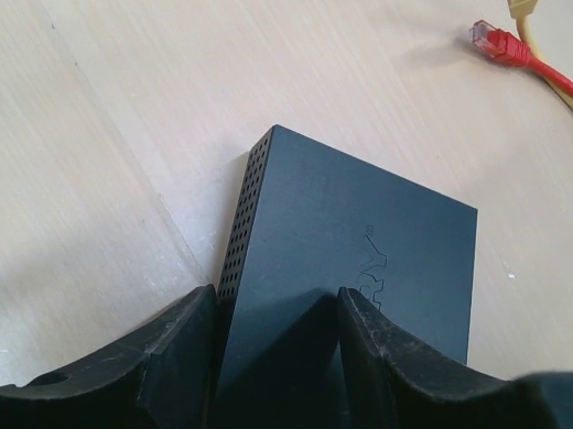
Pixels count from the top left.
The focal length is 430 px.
sideways offset the yellow plug located at column 522, row 9 vs gripper
Give it in mm. A rough figure will do.
right: 133
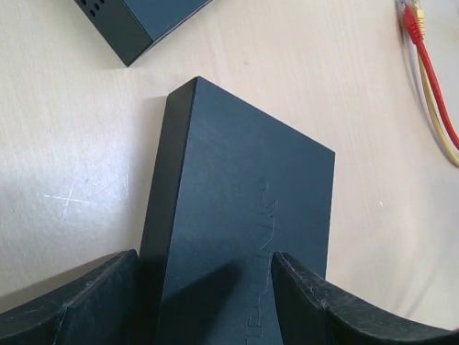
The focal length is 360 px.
sideways offset the black TP-Link switch located at column 133, row 21 vs gripper
Give it in mm. A rough figure will do.
left: 26
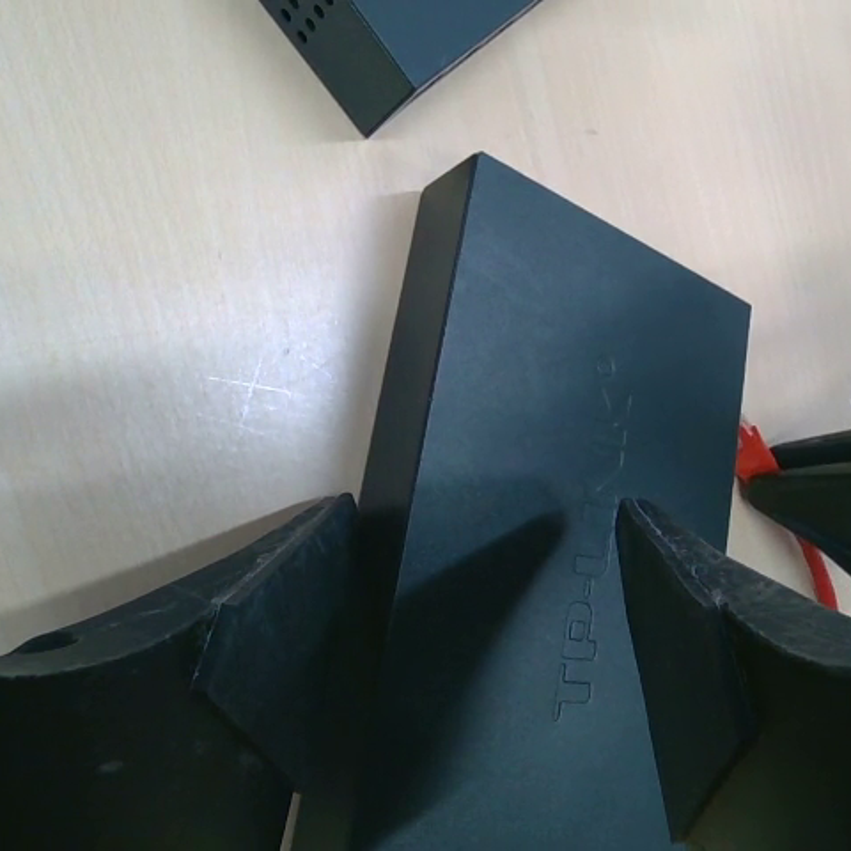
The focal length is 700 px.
sideways offset the black TP-Link switch located at column 376, row 52 vs gripper
Give it in mm. A rough figure will do.
left: 21
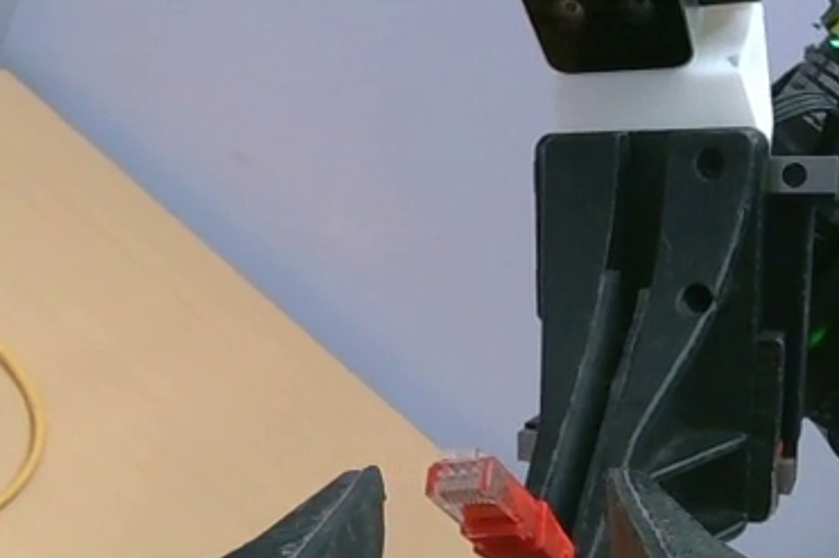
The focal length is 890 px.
sideways offset the red plug located at column 509, row 525 vs gripper
Give it in mm. A rough figure will do.
right: 3
